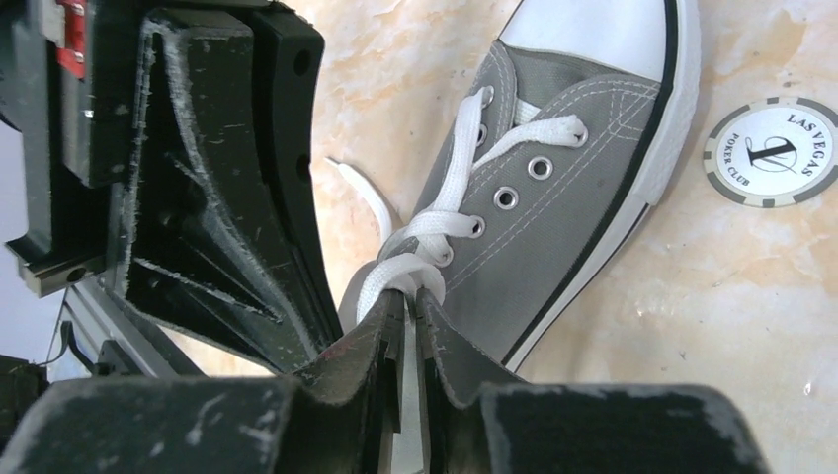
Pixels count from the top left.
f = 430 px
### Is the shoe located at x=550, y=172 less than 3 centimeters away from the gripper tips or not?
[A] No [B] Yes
[A]

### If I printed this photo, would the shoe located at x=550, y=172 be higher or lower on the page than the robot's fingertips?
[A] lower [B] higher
[B]

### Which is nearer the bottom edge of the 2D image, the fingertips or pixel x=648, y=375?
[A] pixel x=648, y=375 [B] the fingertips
[A]

